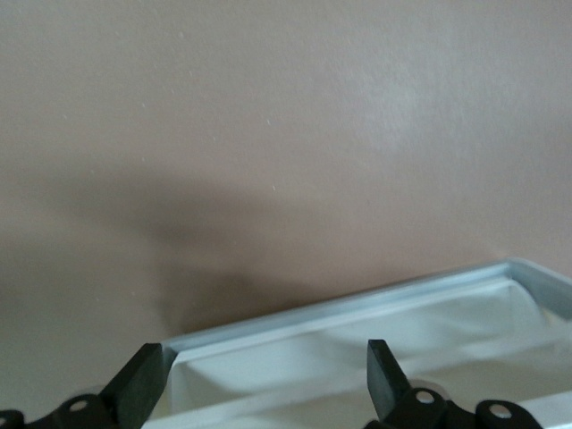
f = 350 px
What's the z-distance of the surface at 459,279 from the camera? Give it in meters.
Roughly 0.245 metres.

distance camera the surface at 372,83
Give it in meters.
Roughly 0.232 metres.

Find out if the surface at 177,74 is farther than 0.1 metres from the camera
Write 1 for yes and 0 for no.
1

